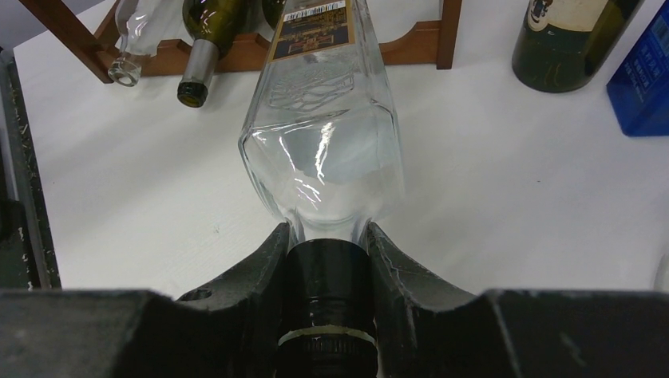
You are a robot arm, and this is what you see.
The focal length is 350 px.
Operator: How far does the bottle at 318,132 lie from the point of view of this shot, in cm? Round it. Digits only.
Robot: 13
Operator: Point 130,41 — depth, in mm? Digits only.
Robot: 397
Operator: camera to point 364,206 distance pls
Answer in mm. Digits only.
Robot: 136
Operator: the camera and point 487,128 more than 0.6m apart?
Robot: no
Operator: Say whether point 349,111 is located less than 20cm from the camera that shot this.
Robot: yes
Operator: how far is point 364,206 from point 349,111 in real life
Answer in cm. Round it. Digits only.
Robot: 4
